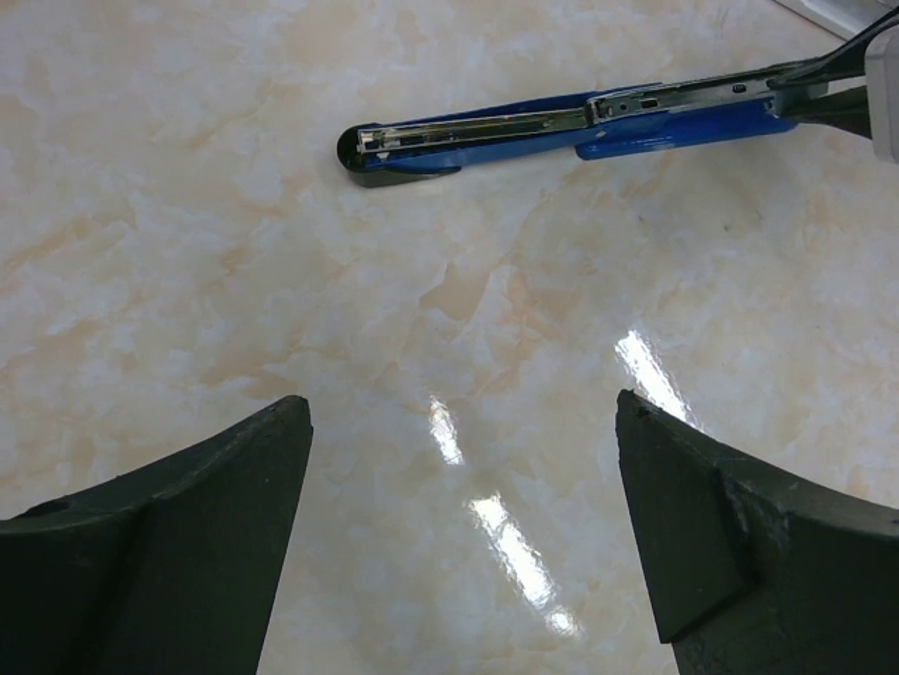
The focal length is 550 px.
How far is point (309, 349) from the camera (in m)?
0.30
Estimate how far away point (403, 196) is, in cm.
31.4
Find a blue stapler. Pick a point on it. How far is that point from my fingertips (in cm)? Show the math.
Where the fingertips would meet: pixel (460, 409), depth ≈ 14.9 cm
Blue stapler: pixel (648, 118), depth ≈ 30.7 cm
Forward = object depth - fingertip depth = 30.7 - 14.9 = 15.8 cm
Right of the fingertips ≈ 10.7 cm
Down from the fingertips ≈ -14.3 cm
Straight-line distance = √(forward² + right² + down²) = √(15.8² + 10.7² + (-14.3)²) = 23.8 cm
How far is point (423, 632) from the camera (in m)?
0.28
